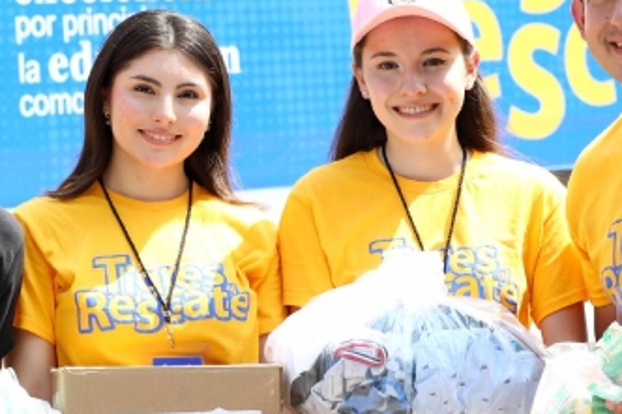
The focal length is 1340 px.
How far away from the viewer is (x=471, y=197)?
2974 millimetres

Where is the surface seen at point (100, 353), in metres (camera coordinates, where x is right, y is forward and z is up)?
(-0.44, 2.81, -0.31)

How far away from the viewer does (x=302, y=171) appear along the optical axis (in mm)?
7288

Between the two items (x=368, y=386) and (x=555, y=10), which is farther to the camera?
(x=555, y=10)

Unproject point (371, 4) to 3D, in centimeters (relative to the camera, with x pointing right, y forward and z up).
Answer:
(13, 297, 45)

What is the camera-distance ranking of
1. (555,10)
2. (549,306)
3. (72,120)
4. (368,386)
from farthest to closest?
(555,10)
(72,120)
(549,306)
(368,386)

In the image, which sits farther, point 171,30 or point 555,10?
point 555,10

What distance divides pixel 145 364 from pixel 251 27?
447cm

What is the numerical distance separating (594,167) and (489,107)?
0.36m

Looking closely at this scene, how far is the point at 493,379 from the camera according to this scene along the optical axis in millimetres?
2519

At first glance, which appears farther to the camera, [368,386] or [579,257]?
[579,257]

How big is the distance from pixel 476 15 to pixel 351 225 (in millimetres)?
5116

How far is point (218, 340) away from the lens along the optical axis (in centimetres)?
285

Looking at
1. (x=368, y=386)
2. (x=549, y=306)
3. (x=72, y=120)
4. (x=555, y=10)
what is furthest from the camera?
(x=555, y=10)

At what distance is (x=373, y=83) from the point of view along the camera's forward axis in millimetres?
2978

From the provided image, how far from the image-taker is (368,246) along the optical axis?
115 inches

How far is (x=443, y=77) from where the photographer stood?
2.95 metres

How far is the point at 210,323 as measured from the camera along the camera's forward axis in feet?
9.32

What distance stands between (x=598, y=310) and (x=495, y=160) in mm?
412

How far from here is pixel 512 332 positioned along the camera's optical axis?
103 inches

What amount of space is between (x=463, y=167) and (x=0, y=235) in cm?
104

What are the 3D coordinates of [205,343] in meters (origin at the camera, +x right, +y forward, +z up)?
(-0.23, 2.85, -0.29)

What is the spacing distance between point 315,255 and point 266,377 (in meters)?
0.47
